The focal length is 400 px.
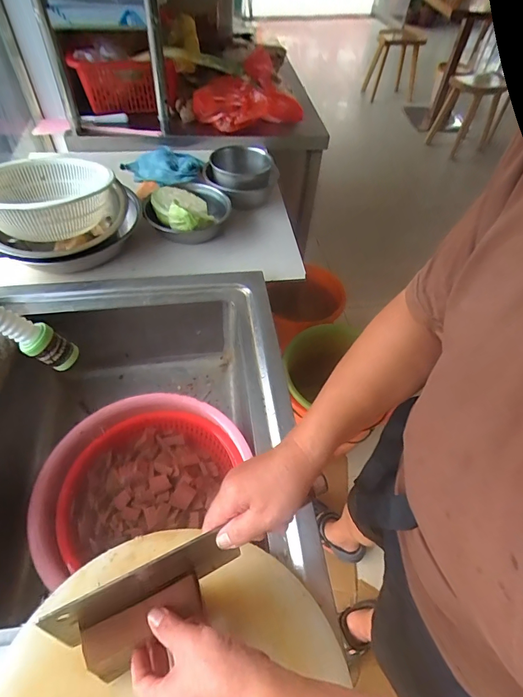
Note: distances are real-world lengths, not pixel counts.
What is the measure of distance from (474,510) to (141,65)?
51.88 inches

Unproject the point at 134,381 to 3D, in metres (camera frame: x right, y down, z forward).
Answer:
(-0.279, 0.072, 0.865)

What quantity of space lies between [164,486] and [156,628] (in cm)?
28.1

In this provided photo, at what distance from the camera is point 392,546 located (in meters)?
0.653

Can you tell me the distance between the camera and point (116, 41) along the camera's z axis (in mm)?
1118

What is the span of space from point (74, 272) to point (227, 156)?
1.543 ft

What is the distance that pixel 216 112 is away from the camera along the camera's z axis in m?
1.112

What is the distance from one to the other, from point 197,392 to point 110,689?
535 millimetres

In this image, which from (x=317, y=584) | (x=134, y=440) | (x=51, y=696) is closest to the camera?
(x=51, y=696)

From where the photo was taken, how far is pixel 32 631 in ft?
1.373

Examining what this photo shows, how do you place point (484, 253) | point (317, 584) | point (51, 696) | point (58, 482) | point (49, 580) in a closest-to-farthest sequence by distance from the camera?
1. point (484, 253)
2. point (51, 696)
3. point (317, 584)
4. point (49, 580)
5. point (58, 482)

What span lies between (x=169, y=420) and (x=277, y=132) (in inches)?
36.04

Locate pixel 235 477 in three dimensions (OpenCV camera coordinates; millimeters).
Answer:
(-25, 124, 381)

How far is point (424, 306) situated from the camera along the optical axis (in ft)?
1.278

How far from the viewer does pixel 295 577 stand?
0.484m

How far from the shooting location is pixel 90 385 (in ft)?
2.831

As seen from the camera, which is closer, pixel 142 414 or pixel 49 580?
pixel 49 580

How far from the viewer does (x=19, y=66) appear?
1.220m

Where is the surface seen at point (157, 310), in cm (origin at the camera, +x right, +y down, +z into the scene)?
(-20.0, -7.4, 76.2)

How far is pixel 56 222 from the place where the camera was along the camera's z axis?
741 millimetres

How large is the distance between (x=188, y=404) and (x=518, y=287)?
0.591 metres

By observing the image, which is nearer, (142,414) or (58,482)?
(58,482)
